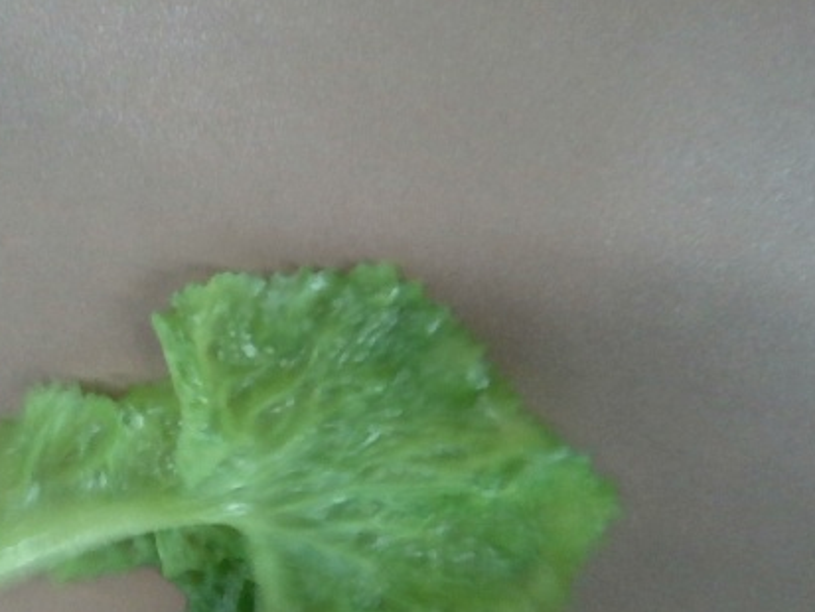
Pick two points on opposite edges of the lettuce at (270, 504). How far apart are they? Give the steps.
Real span ≈ 13.6 cm
Endpoints: (18, 411), (557, 611)
Span in the image = √((557 − 18)² + (611 − 411)²) = 575 px
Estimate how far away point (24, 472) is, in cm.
17.5
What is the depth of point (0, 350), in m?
0.183
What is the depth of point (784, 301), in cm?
17.4
